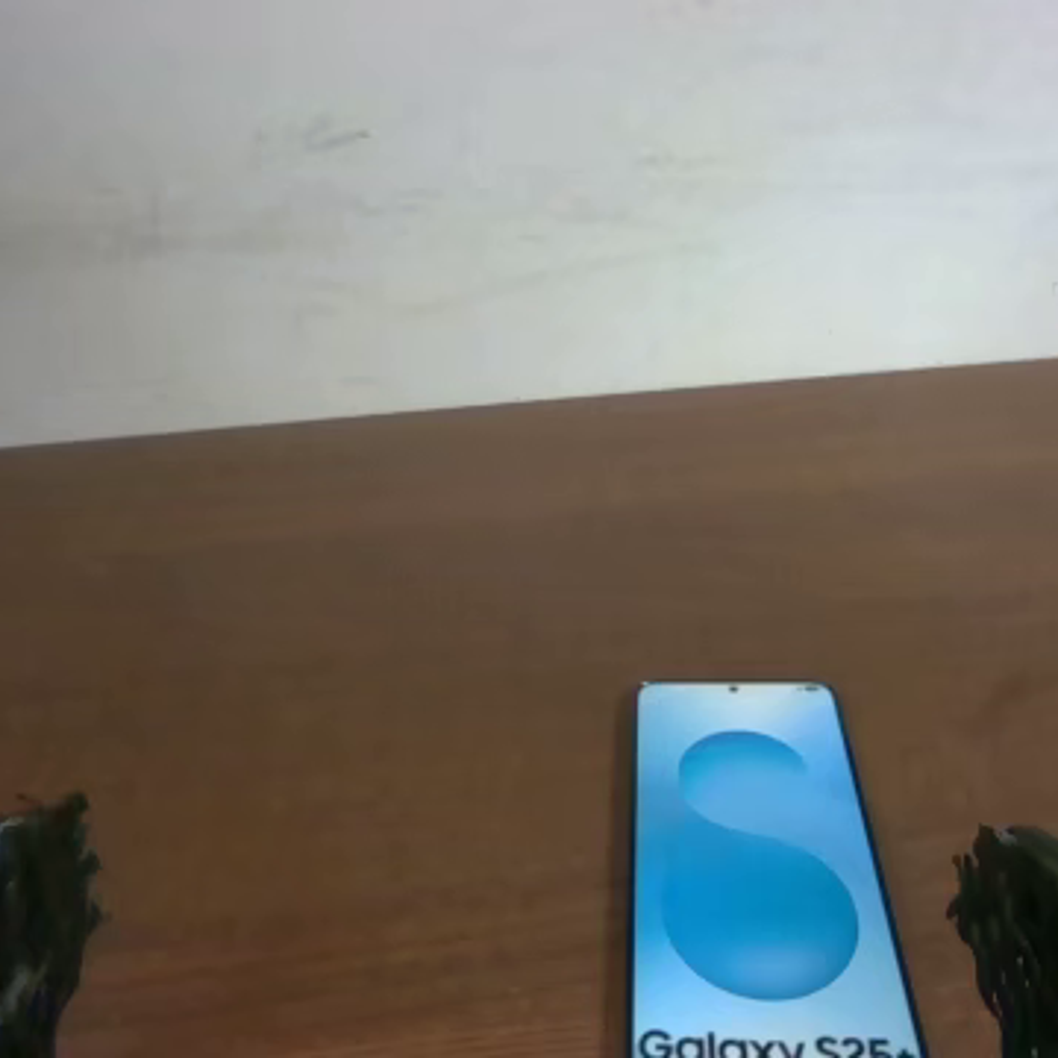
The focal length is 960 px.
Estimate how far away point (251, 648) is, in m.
0.421
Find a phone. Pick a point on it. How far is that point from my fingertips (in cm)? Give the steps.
Where the fingertips would meet: at (537, 868), depth: about 9.5 cm
Phone: at (768, 980), depth: about 26.4 cm
Forward = object depth - fingertip depth = 26.4 - 9.5 = 16.9 cm
Right of the fingertips: about 6.3 cm
Down from the fingertips: about 9.1 cm
Total distance = sqrt(forward^2 + right^2 + down^2) = sqrt(16.9^2 + 6.3^2 + 9.1^2) = 20.2 cm
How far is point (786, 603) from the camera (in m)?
0.426
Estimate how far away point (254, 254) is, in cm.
58.0
